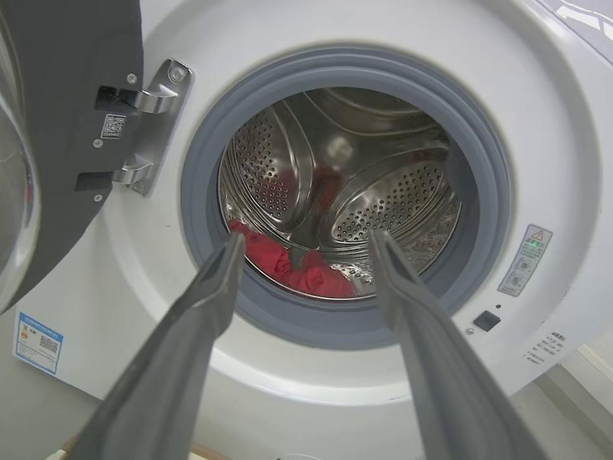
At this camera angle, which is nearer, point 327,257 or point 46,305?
point 46,305

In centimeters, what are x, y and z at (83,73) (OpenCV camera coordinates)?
(-14.7, -10.4, 20.3)

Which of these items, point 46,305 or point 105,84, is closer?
point 105,84

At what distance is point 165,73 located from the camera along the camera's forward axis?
0.927 ft

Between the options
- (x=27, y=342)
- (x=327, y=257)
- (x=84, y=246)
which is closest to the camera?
(x=84, y=246)

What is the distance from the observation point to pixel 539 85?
248 mm

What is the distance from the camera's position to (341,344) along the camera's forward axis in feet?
1.347

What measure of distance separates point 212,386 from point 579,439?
1.479 m

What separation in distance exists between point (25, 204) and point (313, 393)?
40.5 cm

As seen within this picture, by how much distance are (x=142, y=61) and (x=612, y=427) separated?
196.5cm

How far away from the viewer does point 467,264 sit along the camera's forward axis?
0.336 metres

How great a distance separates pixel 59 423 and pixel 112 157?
1.551 ft

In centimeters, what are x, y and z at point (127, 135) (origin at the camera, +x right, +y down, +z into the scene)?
(-15.2, -8.1, 26.6)

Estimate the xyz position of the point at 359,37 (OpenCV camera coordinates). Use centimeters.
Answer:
(4.3, -16.0, 25.4)

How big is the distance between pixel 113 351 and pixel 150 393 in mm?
478

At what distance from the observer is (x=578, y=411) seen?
4.114ft

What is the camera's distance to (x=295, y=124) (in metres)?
0.656

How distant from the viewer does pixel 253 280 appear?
0.445 metres

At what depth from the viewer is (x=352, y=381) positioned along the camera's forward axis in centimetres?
43.8

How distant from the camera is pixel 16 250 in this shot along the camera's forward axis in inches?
6.28

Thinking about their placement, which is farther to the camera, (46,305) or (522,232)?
(46,305)

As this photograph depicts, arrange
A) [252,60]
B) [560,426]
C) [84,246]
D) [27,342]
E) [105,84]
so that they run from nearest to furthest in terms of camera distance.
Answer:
[105,84] → [252,60] → [84,246] → [27,342] → [560,426]

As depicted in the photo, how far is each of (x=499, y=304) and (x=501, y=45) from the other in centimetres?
26.7
